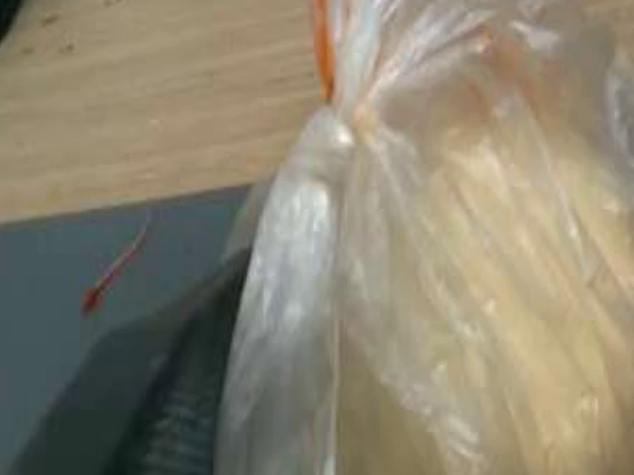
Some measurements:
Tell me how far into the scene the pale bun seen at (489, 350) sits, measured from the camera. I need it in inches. That's 3.7 inches.
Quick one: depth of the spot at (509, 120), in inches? The depth is 3.9 inches.
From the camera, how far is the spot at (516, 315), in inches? The spot at (516, 315) sits about 3.8 inches away.
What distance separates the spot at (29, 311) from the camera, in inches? Approximately 8.1 inches.
